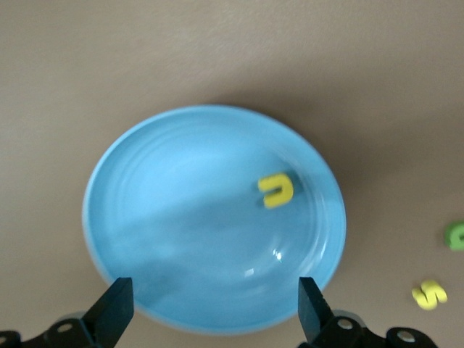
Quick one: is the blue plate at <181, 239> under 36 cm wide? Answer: Yes.
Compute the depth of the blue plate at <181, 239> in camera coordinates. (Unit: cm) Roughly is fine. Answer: 24 cm.
